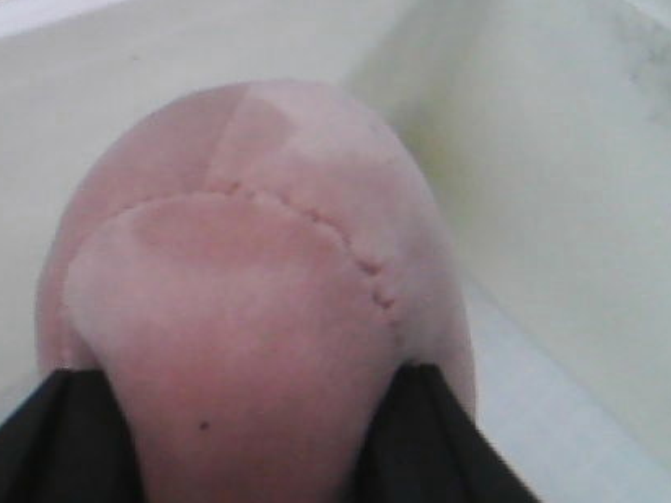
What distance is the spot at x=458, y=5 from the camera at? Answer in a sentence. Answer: I'd estimate 38.4cm.
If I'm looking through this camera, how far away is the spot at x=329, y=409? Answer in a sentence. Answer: That's 9.5cm.
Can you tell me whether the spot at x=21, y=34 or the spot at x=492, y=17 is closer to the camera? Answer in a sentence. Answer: Pretty sure it's the spot at x=21, y=34.
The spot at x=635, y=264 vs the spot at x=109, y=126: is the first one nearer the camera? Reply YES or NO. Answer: NO
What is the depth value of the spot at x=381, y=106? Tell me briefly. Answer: 39.9cm.
